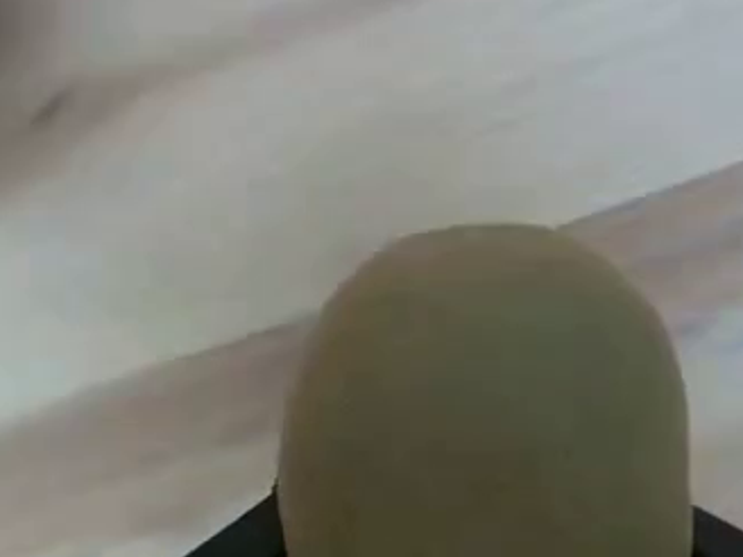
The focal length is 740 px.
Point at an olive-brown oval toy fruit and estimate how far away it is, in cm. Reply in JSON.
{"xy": [490, 517], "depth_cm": 7.4}
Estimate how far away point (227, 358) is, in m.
0.130
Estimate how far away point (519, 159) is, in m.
0.122
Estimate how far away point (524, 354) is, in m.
0.074
